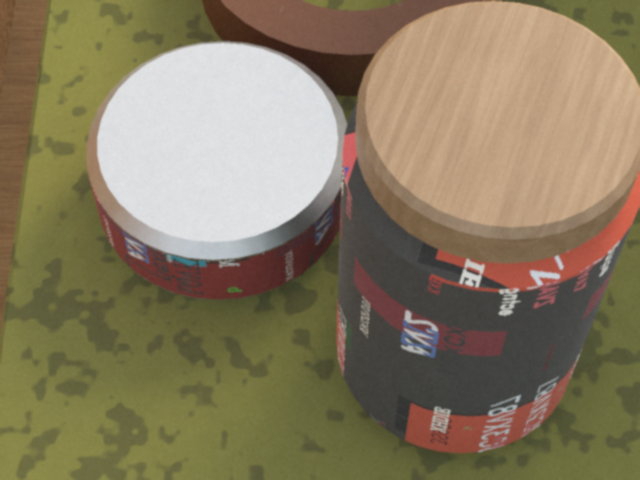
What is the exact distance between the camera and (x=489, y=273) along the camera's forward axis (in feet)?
1.020

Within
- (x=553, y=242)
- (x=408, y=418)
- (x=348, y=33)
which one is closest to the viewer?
(x=553, y=242)

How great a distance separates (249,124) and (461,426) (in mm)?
119

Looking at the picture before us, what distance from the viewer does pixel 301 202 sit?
413 mm

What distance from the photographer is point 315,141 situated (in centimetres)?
42.5

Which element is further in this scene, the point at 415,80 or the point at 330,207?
the point at 330,207

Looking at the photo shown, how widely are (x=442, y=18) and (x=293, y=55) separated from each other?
0.142 meters

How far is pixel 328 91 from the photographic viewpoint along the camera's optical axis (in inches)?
17.24

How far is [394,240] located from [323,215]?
0.102 metres

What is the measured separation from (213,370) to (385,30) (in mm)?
133

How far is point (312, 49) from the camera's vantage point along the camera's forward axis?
457mm

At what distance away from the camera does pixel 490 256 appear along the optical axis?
12.01 inches

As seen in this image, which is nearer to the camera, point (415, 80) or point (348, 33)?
point (415, 80)

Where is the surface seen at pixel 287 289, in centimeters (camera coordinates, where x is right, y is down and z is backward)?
(-1.1, 1.6, -43.7)

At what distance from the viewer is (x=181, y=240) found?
407mm

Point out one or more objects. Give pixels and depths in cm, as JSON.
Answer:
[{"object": "jar", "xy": [481, 219], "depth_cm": 29.8}]

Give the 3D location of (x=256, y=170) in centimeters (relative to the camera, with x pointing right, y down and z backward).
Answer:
(-2.0, -2.2, -41.9)

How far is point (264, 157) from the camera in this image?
0.422m
